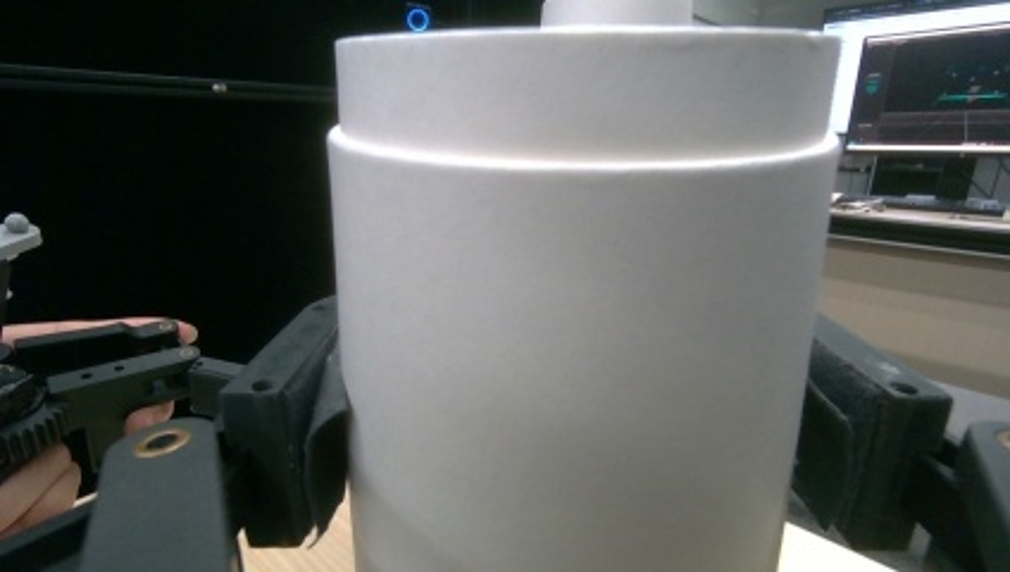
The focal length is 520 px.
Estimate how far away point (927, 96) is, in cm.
156.6
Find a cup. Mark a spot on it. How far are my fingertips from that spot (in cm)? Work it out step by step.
Where the fingertips would meet: pixel (545, 316), depth ≈ 11.2 cm
Cup: pixel (584, 311), depth ≈ 5.0 cm
Forward = object depth − fingertip depth = 5.0 − 11.2 = -6.2 cm
Right of the fingertips ≈ -0.1 cm
Down from the fingertips ≈ -0.4 cm
Total distance = √(forward² + right² + down²) = √((-6.2)² + (-0.1)² + (-0.4)²) = 6.2 cm
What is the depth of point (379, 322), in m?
0.060
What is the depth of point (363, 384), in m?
0.066
